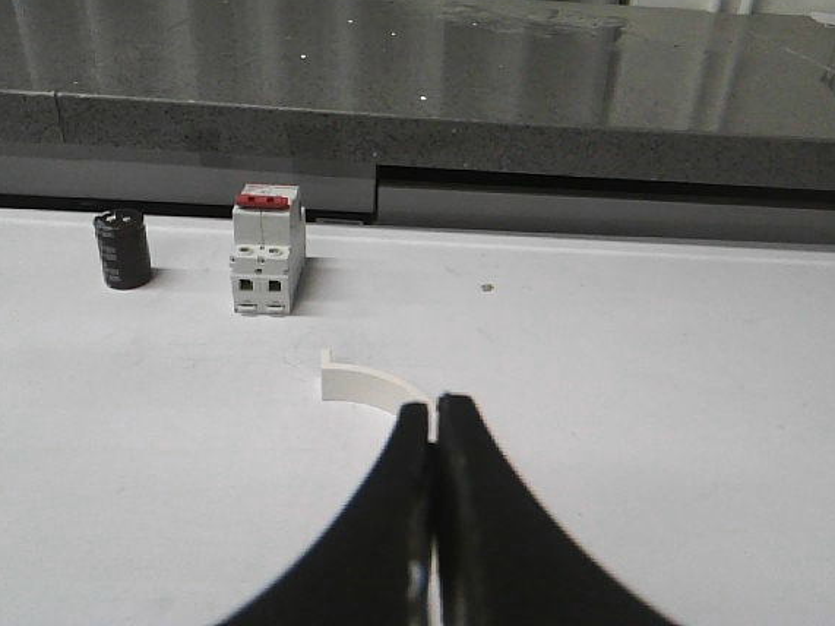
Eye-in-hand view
[request] From the camera's view, is it untrue that the breaker is not to the right of the cylinder @ (x=120, y=234)?
[reply] yes
[request] Which way, right or left in the camera view, would the breaker need to slide to close the horizontal gap with the cylinder @ (x=120, y=234)?
[reply] left
